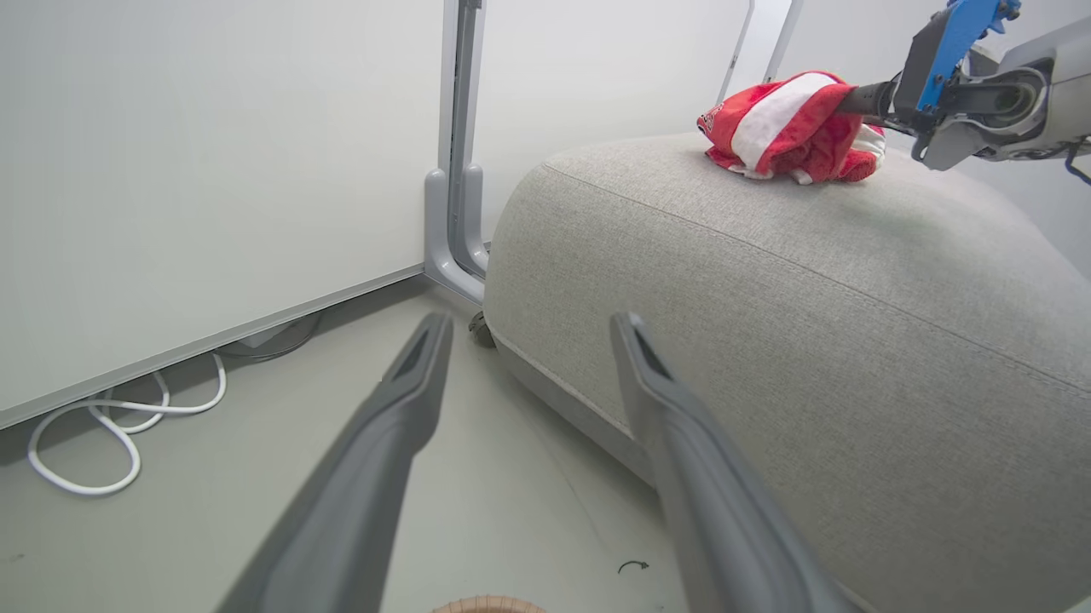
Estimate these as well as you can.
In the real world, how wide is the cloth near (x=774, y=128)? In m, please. 0.087
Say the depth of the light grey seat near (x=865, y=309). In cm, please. 27.5
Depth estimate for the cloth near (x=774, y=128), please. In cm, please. 35.3
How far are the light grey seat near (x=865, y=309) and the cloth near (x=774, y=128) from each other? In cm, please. 17.2
